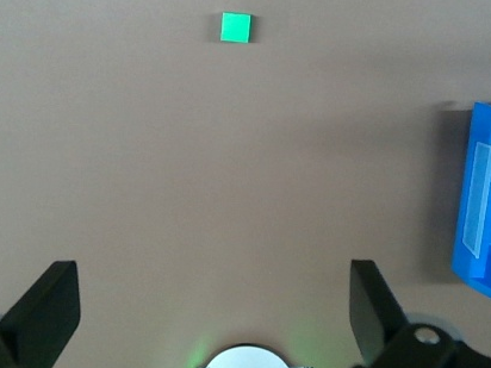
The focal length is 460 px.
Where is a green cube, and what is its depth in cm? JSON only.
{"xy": [235, 26], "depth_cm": 59.1}
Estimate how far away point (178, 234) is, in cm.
68.9
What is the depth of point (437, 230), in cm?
66.8
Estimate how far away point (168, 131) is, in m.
0.65
